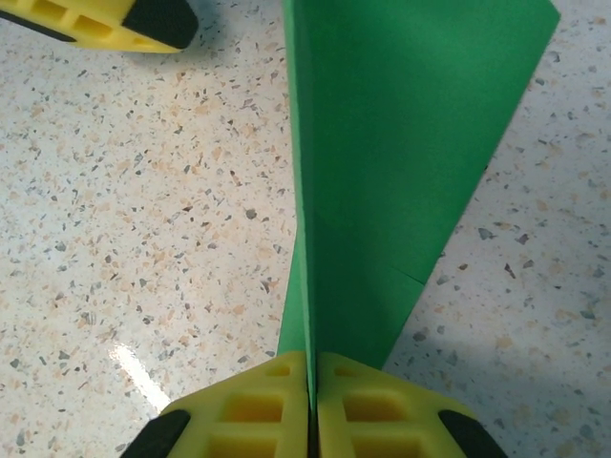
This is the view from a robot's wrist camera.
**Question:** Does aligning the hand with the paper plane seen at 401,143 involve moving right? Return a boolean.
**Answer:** True

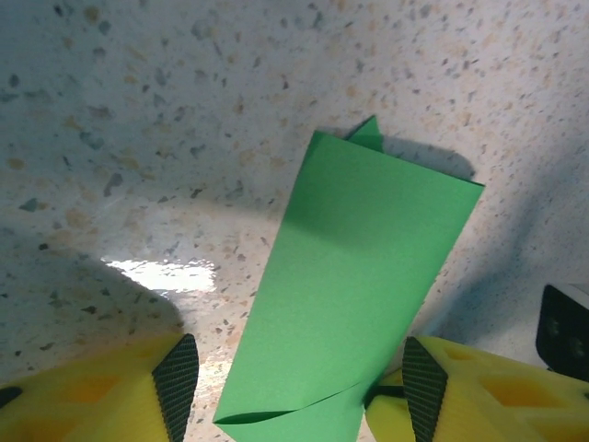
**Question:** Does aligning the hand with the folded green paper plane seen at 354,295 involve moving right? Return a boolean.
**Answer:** True

